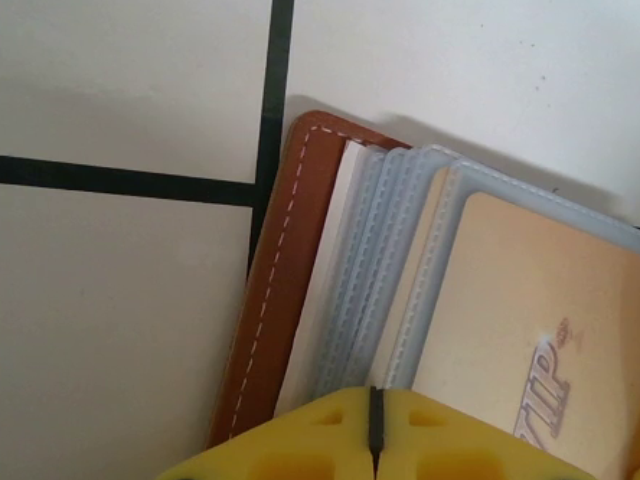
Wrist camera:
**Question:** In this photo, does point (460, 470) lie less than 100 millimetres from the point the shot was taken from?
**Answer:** yes

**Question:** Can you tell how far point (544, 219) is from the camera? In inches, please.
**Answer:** 4.1 inches

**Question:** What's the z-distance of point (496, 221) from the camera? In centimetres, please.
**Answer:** 10.0 centimetres

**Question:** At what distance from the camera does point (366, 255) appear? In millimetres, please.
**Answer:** 96 millimetres

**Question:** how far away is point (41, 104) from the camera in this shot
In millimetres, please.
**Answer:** 86 millimetres

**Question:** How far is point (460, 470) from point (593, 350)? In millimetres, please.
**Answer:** 50 millimetres

